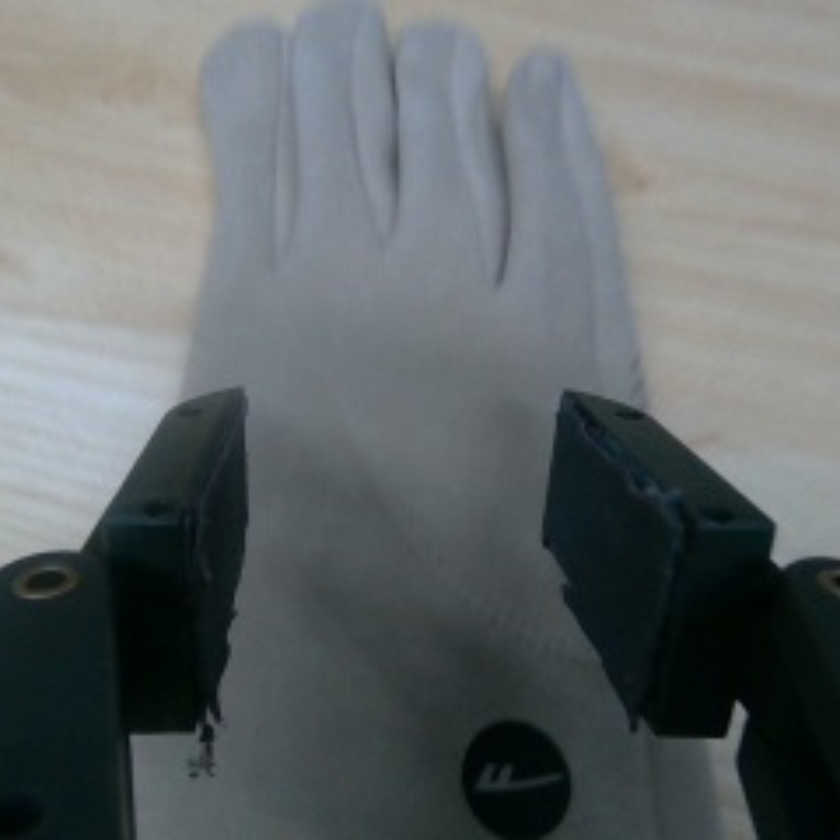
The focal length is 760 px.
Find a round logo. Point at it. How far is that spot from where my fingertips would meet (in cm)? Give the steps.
Where the fingertips would meet: at (384, 463), depth ≈ 11.2 cm
Round logo: at (512, 771), depth ≈ 9.5 cm
Ahead = object depth − fingertip depth = 9.5 − 11.2 = -1.7 cm
Right of the fingertips ≈ 1.5 cm
Down from the fingertips ≈ 3.8 cm
Total distance = √(ahead² + right² + down²) = √((-1.7)² + 1.5² + 3.8²) = 4.4 cm
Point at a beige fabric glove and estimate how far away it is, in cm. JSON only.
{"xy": [414, 302], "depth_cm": 14.9}
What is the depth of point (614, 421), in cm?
8.8
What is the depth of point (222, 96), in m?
0.18
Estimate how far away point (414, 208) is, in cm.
16.5
